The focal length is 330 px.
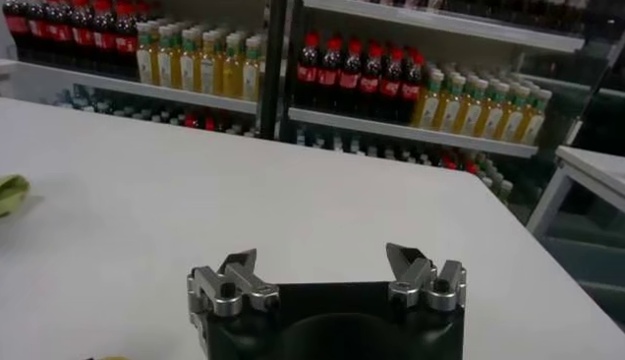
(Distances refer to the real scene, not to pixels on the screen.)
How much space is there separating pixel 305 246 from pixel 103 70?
3.739 feet

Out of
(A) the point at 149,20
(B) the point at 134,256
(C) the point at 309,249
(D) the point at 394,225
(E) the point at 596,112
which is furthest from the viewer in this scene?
(A) the point at 149,20

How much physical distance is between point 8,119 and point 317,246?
593 mm

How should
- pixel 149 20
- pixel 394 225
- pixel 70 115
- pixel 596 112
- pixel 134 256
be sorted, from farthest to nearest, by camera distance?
pixel 149 20 > pixel 596 112 > pixel 70 115 > pixel 394 225 > pixel 134 256

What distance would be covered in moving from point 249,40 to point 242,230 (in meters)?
0.869

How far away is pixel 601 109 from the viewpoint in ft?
3.311

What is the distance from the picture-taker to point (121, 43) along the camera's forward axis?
1093 mm

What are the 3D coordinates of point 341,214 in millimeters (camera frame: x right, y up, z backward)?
(41, -50, -464)

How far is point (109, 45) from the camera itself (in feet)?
3.611

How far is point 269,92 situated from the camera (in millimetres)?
1025

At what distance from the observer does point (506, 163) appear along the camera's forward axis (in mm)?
1312

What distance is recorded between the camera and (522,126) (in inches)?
43.94

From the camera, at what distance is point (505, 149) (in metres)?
1.127

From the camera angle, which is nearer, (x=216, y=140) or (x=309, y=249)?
(x=309, y=249)

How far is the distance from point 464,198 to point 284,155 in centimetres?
33.1

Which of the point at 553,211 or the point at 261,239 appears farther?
the point at 553,211

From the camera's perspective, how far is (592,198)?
1.004 meters

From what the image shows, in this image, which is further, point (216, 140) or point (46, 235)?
point (216, 140)

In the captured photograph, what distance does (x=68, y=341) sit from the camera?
0.251 meters

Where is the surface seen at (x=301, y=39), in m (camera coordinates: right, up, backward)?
(-0.037, 0.453, -1.060)

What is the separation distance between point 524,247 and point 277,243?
354 millimetres

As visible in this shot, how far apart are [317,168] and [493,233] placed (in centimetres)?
29.9

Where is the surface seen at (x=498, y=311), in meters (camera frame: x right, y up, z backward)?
(0.200, -0.141, -0.344)
